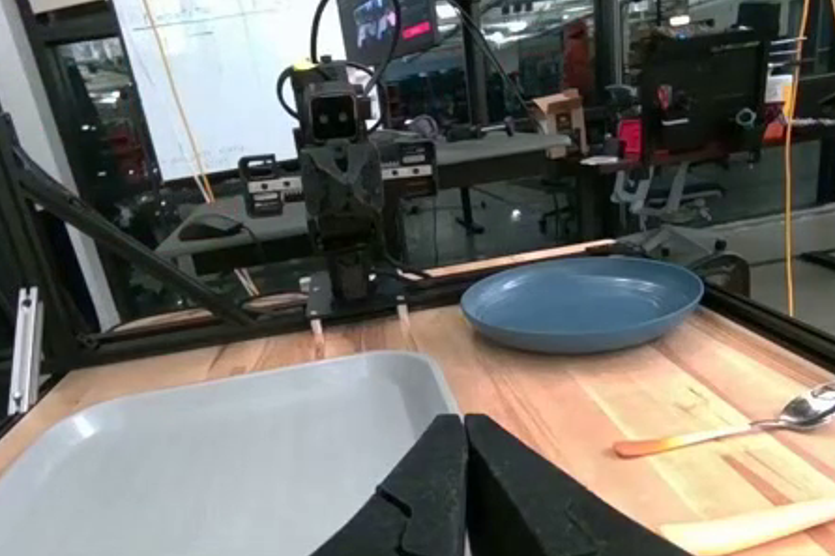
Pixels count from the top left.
Operator: To get the spoon at (830, 399) closer to the gripper, should someone slide it right or left in the camera image?
Robot: left
Operator: From the wrist camera's view, which side of the spoon at (830, 399) faces away from the gripper: right or left?
Robot: right
